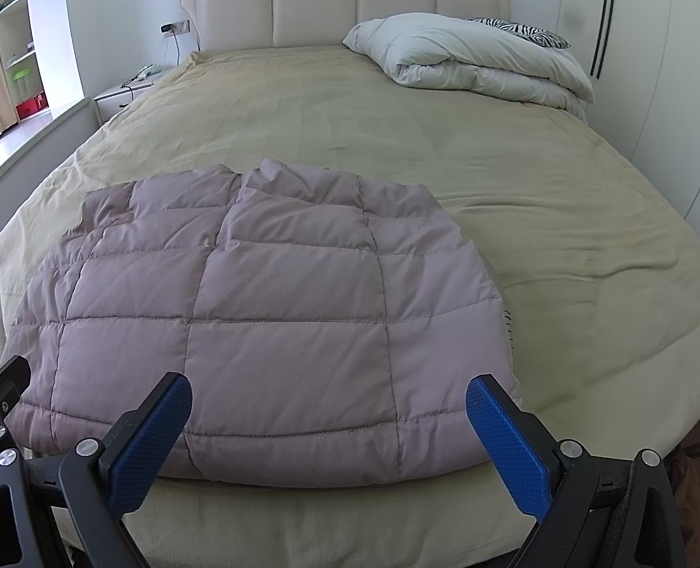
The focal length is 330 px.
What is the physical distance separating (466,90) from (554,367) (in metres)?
0.967

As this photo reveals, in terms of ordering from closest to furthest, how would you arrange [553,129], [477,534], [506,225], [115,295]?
[477,534], [115,295], [506,225], [553,129]

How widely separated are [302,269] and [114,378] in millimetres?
172

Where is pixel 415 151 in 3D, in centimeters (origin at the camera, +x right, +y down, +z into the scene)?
(12.2, -24.0, 56.8)

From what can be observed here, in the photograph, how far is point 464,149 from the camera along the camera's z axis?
1.957 feet

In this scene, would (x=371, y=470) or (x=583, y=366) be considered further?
(x=583, y=366)

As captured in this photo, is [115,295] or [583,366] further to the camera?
[583,366]

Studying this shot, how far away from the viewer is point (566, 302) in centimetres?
34.1

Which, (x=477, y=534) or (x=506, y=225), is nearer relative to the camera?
(x=477, y=534)

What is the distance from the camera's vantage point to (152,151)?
54.1 cm

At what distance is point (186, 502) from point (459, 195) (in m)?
0.500

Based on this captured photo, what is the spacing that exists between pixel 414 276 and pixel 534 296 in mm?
180

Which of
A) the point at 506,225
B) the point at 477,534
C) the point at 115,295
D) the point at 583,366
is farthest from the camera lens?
the point at 506,225

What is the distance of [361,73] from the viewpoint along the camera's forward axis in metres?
1.017

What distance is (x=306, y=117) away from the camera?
25.79 inches

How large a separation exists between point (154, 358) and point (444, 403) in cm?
20.6

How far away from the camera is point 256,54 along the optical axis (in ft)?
4.226

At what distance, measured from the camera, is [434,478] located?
0.702 ft

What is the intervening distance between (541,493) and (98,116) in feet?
7.193

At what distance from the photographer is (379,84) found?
0.900 meters

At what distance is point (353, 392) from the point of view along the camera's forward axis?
0.210 m

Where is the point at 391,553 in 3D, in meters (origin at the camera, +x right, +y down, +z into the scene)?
(0.032, 0.187, 0.174)

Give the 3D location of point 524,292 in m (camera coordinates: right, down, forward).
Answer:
(0.201, 0.010, 0.347)
